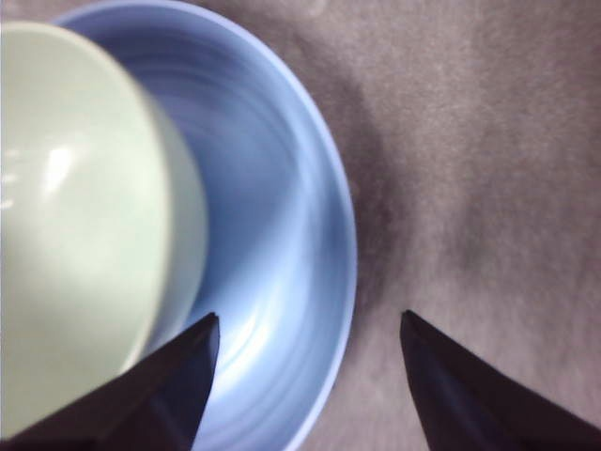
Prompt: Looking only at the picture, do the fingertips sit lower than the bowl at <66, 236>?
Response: Yes.

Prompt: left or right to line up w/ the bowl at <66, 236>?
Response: It's left for the bowl at <66, 236>.

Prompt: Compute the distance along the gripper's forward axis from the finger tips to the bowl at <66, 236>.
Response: 7.6 cm in the pointing direction.

